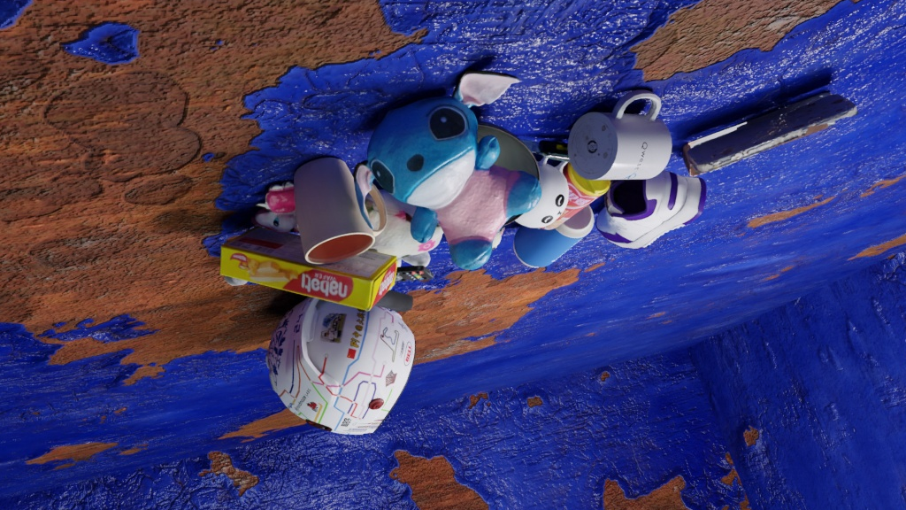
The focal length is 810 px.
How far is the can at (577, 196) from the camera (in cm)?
115.3
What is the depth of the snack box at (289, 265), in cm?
100.0
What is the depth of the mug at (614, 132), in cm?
101.1
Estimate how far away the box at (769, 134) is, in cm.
116.2
